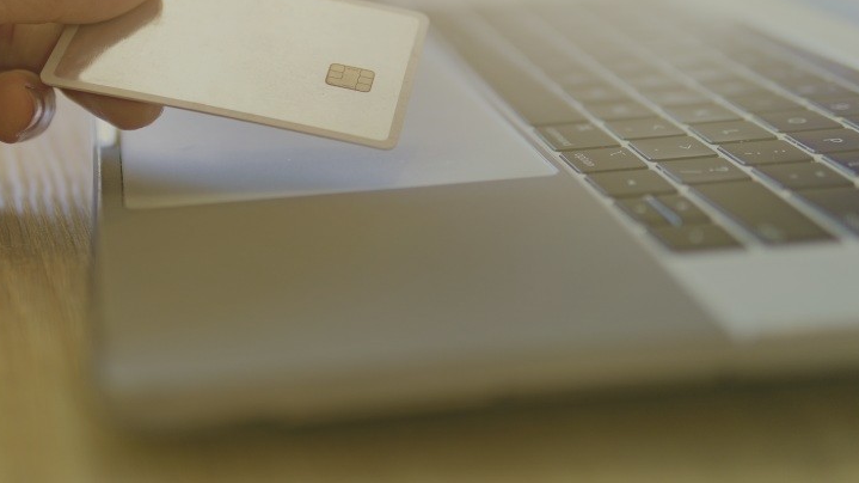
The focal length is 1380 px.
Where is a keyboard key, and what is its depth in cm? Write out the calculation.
Location: (761, 212)
Edges: (698, 185), (827, 239)
Size in the image = sqrt((827 - 698)^2 + (239 - 185)^2) = 140 px
Real size ≈ 2.9 cm
Depth = focal length * real size / size in the image = 1380 * 2.9 / 140 = 28.6 cm
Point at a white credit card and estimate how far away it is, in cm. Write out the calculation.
Location: (252, 57)
Edges: (59, 40), (413, 68)
Size in the image = sqrt((413 - 59)^2 + (68 - 40)^2) = 355 px
Real size ≈ 8.4 cm
Depth = focal length * real size / size in the image = 1380 * 8.4 / 355 = 32.7 cm
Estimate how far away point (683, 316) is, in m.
0.255
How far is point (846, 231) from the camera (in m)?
0.282
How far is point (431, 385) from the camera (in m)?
0.246
